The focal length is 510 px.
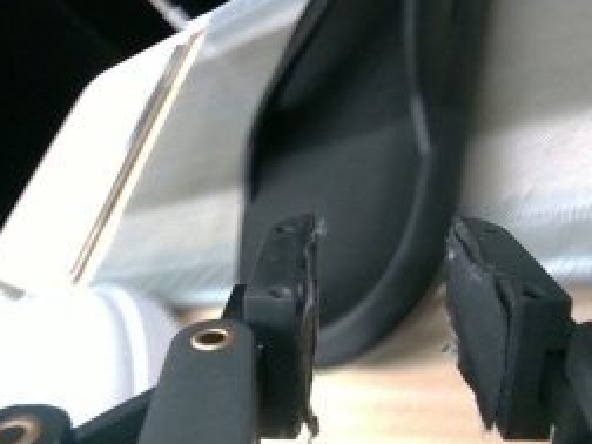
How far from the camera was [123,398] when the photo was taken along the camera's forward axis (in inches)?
7.57

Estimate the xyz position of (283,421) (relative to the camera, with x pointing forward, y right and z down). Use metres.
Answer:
(0.078, -0.002, 0.030)

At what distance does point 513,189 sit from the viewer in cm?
17.1

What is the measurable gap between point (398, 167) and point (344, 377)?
76 millimetres

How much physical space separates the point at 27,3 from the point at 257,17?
1262 mm

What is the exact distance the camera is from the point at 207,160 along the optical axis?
0.311 meters

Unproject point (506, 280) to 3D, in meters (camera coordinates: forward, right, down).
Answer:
(0.075, 0.032, 0.009)

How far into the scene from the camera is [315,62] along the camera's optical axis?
0.234 m

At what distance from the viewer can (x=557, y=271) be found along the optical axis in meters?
0.145

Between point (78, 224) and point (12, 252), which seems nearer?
point (78, 224)

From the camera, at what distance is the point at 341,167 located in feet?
0.601

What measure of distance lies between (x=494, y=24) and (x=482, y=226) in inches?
6.39

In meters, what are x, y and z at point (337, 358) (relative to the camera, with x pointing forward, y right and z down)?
(0.147, 0.012, 0.039)

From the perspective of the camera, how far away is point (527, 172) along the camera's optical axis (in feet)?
0.562

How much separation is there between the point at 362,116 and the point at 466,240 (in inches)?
4.19

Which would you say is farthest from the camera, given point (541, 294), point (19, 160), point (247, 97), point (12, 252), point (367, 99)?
point (19, 160)

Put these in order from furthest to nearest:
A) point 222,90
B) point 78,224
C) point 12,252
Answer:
point 12,252 → point 78,224 → point 222,90

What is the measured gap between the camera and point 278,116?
0.228 m

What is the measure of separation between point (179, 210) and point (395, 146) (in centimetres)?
16.4

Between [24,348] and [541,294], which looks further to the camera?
[24,348]

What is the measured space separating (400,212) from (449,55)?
0.064m

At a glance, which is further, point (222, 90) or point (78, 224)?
point (78, 224)

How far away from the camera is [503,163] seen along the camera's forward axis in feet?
0.589
